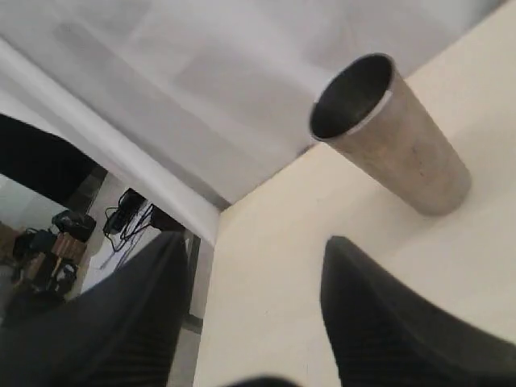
how wide the cup is?
[1] 39 millimeters
[2] 130 millimeters
[3] 71 millimeters
=> 3
What's the distance from my viewpoint to the cup?
[1] 517 millimeters
[2] 301 millimeters
=> 2
Determine the length of the cup.
[1] 57 millimeters
[2] 259 millimeters
[3] 94 millimeters
[4] 156 millimeters
=> 4
